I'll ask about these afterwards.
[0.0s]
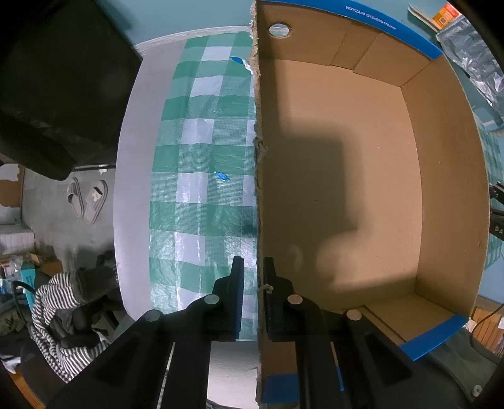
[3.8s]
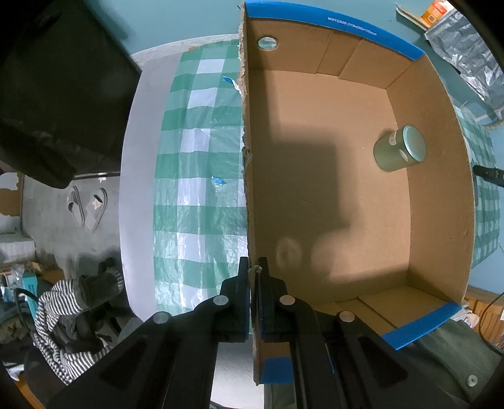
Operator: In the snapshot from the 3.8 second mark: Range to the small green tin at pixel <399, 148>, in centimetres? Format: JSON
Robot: {"answer_cm": 15.2}
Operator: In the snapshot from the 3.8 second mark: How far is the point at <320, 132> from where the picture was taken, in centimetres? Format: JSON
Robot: {"answer_cm": 20.1}
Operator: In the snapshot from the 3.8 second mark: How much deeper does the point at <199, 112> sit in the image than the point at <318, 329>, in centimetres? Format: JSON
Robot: {"answer_cm": 14.4}
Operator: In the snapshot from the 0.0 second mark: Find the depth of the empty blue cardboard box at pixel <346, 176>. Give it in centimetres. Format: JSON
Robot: {"answer_cm": 18.0}
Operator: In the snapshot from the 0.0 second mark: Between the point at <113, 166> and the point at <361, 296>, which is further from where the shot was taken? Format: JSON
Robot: {"answer": "point at <113, 166>"}
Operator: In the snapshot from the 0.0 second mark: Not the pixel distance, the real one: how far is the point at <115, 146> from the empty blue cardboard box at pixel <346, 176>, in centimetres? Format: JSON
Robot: {"answer_cm": 75.9}
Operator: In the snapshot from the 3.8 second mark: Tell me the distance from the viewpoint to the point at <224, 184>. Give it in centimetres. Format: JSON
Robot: {"answer_cm": 20.1}
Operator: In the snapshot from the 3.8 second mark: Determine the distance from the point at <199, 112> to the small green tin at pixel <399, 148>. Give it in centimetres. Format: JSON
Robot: {"answer_cm": 23.0}
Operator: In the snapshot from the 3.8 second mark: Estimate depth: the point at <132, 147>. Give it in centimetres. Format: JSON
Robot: {"answer_cm": 20.1}
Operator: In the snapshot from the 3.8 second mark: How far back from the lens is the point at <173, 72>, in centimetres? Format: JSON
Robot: {"answer_cm": 20.4}
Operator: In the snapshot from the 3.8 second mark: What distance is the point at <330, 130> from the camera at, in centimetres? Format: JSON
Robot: {"answer_cm": 20.1}
